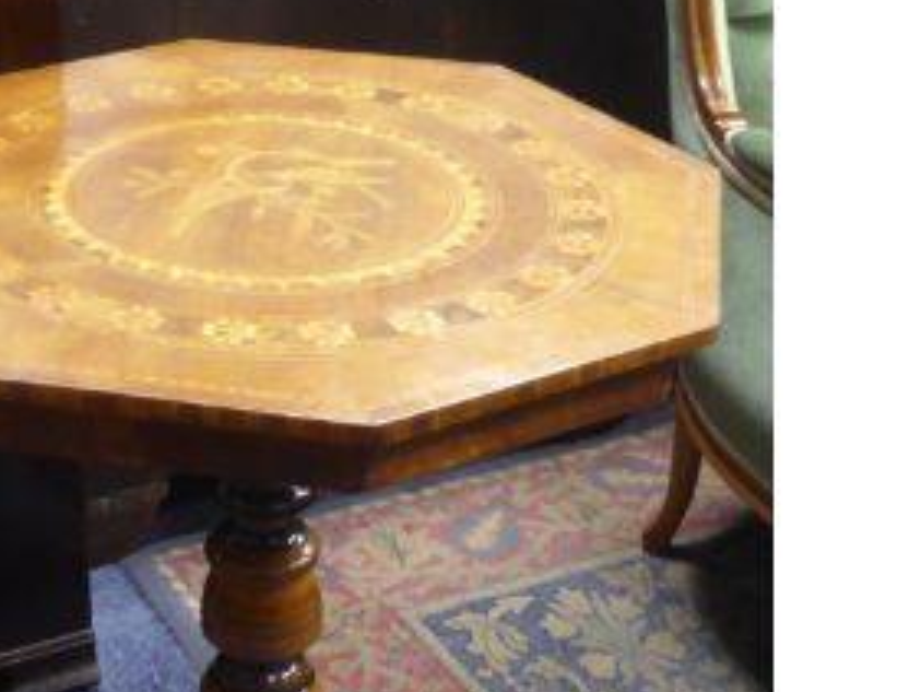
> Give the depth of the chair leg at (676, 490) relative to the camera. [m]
Roughly 2.827m from the viewpoint.
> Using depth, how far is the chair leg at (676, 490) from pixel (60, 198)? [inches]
Straight line: 44.9in.
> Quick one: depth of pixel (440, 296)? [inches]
It's about 69.4in away.
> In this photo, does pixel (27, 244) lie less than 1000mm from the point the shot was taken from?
no
